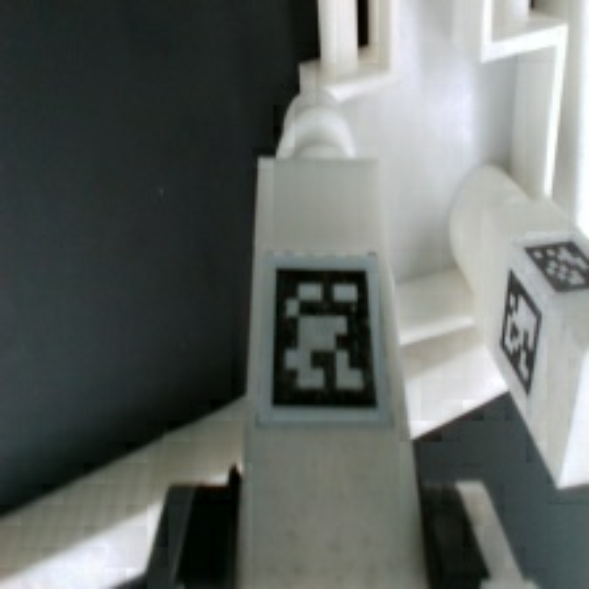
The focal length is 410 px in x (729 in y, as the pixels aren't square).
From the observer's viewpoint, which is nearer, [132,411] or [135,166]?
[135,166]

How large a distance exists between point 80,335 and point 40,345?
1.9 cm

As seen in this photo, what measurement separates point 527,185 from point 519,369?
57 mm

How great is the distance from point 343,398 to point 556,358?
0.101m

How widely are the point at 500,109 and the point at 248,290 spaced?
130 millimetres

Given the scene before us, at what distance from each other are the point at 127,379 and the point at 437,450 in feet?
0.585

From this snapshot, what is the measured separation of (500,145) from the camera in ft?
0.663

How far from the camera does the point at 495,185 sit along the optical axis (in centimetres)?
19.1

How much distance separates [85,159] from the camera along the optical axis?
0.593 feet

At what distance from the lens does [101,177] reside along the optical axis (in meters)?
0.183

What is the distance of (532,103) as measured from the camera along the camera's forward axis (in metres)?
0.185

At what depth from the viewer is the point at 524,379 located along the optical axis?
0.528 ft

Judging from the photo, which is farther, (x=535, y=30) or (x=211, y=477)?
(x=211, y=477)

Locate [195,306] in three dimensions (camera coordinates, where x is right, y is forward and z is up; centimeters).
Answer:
(-5.1, 20.5, -0.5)

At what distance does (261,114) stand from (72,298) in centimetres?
10.2

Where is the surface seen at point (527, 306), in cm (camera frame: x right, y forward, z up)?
(8.5, 15.6, -0.4)

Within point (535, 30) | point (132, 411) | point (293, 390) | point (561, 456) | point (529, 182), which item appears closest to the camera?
point (293, 390)

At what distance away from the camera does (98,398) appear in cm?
21.2

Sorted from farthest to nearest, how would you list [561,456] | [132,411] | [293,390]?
[132,411] > [561,456] > [293,390]

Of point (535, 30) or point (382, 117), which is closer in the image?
point (535, 30)

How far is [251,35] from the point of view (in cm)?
17.5

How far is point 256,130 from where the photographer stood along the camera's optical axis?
0.610 ft

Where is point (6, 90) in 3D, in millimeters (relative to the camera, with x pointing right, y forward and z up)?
(-119, 170, 46)
